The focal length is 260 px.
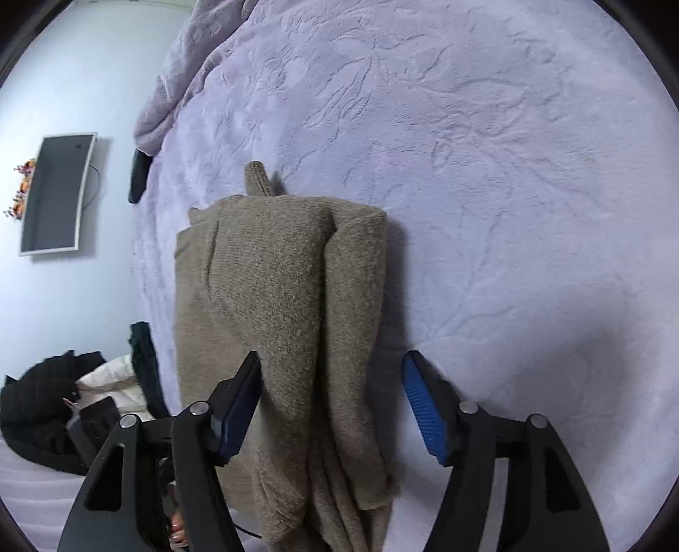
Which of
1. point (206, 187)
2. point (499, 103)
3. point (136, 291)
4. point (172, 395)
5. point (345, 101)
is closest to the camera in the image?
point (499, 103)

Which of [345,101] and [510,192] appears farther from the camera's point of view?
[345,101]

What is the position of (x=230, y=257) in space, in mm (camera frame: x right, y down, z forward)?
(-49, -14, 115)

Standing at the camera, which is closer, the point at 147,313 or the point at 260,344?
the point at 260,344

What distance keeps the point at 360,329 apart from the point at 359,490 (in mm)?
82

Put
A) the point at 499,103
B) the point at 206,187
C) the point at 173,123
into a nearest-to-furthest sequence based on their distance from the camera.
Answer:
the point at 499,103 < the point at 206,187 < the point at 173,123

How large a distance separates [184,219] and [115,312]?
126.4 cm

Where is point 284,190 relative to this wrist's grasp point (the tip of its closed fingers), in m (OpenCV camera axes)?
(-0.033, -0.099, 0.028)

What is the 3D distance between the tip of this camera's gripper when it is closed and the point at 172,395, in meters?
0.524

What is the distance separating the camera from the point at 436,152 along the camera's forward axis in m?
0.091

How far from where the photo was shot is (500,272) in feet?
0.259

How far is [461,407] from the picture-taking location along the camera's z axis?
2.69 inches

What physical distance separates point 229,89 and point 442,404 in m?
0.325

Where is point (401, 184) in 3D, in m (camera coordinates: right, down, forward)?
(0.028, -0.044, 0.103)

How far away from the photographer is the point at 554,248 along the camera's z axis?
65mm

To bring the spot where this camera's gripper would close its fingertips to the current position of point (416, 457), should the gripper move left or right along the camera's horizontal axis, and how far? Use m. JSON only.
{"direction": "right", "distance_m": 0.037}

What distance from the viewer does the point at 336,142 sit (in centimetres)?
12.6

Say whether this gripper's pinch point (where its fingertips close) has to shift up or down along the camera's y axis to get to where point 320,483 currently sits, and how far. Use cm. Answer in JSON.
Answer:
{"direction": "down", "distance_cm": 5.3}

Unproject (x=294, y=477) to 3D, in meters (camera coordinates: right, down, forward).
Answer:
(-0.017, 0.081, 0.091)

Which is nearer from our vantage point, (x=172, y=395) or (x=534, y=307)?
(x=534, y=307)

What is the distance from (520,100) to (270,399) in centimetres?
15.6

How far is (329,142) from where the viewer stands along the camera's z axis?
130 millimetres

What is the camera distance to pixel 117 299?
104.8 centimetres

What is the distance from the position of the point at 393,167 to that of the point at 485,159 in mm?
41

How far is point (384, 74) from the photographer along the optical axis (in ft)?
0.330

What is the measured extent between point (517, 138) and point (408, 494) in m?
0.168

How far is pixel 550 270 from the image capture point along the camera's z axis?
66 mm
